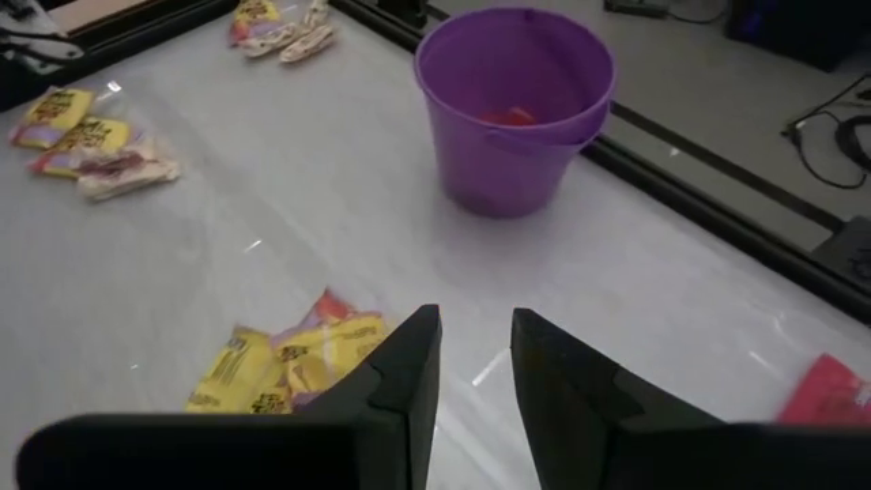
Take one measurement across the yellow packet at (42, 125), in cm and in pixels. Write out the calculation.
Actual span: about 8.0 cm
Edges: (21, 145), (83, 90)
Span in the image = sqrt((83 - 21)^2 + (145 - 90)^2) = 83 px
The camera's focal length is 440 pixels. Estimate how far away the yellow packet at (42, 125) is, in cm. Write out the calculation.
Distance = focal length * actual span / span in the image = 440 * 8.0 / 83 = 42.4 cm
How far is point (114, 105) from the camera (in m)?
0.479
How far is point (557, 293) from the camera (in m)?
0.343
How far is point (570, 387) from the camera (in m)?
0.071
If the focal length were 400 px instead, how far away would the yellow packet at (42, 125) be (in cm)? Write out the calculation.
Distance = focal length * actual span / span in the image = 400 * 8.0 / 83 = 38.6 cm
